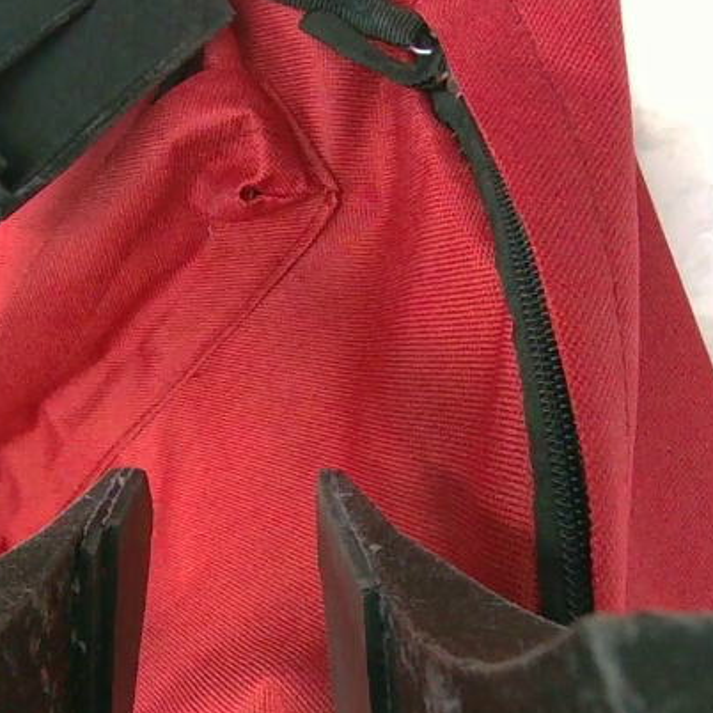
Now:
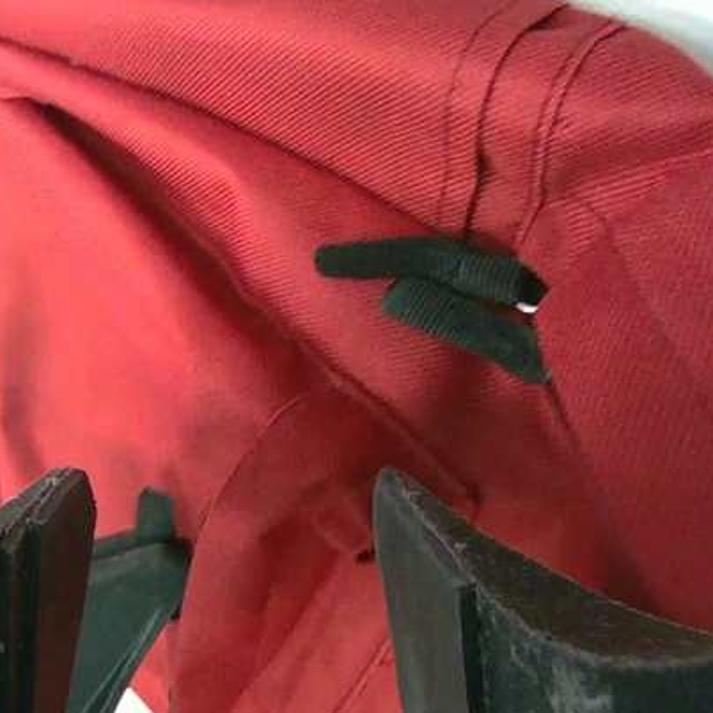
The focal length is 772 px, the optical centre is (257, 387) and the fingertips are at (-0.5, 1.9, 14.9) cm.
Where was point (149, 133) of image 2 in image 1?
out of view
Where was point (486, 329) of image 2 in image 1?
[383, 58]
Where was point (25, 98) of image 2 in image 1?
out of view
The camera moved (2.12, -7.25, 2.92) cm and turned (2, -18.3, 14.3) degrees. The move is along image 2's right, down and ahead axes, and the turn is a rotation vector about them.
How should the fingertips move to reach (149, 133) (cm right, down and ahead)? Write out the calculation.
In image 1: out of view, so can't triangulate
Depth ≈ 19.0 cm
Right of the camera = (x − centre x) × depth ÷ focal length = (149 − 257) × 19.0 ÷ 772 = -2.7 cm
Down from the camera = (y − centre y) × depth ÷ focal length = (133 − 387) × 19.0 ÷ 772 = -6.3 cm
From the fingertips = (right, down, depth) − fingertips = (-2.7, -6.3, 19.0) − (-0.5, 1.9, 14.9) = (-2.2, -8.2, 4.1) cm
Would the fingertips close on that exact spot? no
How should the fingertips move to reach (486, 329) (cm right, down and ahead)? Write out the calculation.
In image 1: (383, 58)
Lens distortion: small
Corrected for the turn = (383, 58) rotated by (-2, 18.3, -14.3) degrees = (559, 6)
Disparity in y = 6 − 329 = -323 px
Pixels from centre = 6 − 387 = -381 px
Depth = (focal length × move down − pixels from centre × move ahead) ÷ disparity = (772 × (-7.25) − (-381) × 2.92) ÷ (-323) = (-5597 − (-1112.52)) ÷ (-323) = -4484.48 ÷ (-323) = 13.9 cm
Right of the camera = (x − centre x) × depth ÷ focal length = (486 − 257) × 13.9 ÷ 772 = 4.1 cm
Down from the camera = (y − centre y) × depth ÷ focal length = (329 − 387) × 13.9 ÷ 772 = -1.0 cm
From the fingertips = (right, down, depth) − fingertips = (4.1, -1.0, 13.9) − (-0.5, 1.9, 14.9) = (4.6, -2.9, -1.0) cm
Would the fingertips close on that exact spot? no
